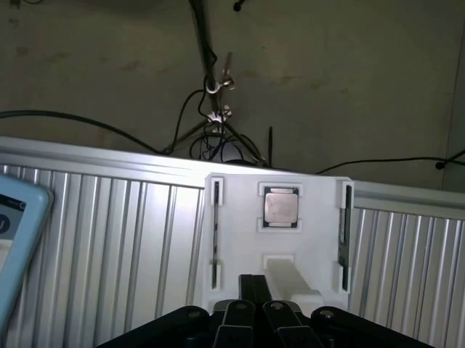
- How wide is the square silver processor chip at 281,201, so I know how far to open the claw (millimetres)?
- Approximately 43 mm.
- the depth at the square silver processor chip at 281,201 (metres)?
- 0.366 m from the camera.
